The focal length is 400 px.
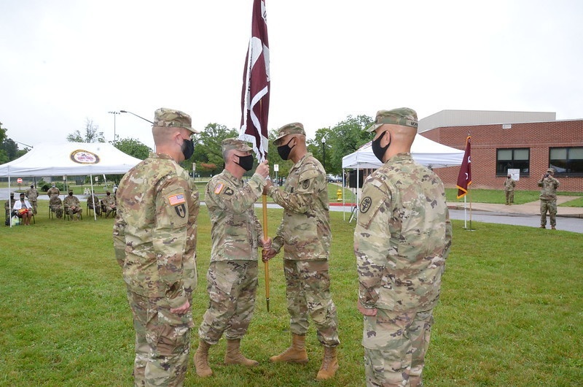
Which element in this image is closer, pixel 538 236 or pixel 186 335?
pixel 186 335

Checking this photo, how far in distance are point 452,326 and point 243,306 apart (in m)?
2.71

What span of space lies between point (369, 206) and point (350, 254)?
656 cm

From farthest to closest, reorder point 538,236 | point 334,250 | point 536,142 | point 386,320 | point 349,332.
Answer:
point 536,142
point 538,236
point 334,250
point 349,332
point 386,320

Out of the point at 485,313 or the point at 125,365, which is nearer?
the point at 125,365

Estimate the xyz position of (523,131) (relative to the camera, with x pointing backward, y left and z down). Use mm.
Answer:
(-30547, -17914, -4753)

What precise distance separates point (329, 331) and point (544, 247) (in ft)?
27.2

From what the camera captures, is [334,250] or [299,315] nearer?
[299,315]

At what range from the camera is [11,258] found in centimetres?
875

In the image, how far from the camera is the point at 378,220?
248 centimetres

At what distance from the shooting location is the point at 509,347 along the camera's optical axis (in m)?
4.34

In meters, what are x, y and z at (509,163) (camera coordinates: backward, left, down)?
(-31.38, -17.24, -2.40)

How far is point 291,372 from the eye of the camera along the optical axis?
12.8 ft

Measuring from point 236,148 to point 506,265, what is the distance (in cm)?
665

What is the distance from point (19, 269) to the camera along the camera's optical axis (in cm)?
776

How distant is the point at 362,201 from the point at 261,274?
16.6ft

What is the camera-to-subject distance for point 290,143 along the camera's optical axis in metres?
3.99

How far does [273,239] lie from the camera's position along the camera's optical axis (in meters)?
4.08

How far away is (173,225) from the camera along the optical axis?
257 cm

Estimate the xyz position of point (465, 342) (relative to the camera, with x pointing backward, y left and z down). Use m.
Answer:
(-4.49, -1.97, 1.69)

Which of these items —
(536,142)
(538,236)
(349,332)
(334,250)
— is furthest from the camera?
(536,142)

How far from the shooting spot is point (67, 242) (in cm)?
1093

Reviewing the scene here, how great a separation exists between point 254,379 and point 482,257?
22.1 feet
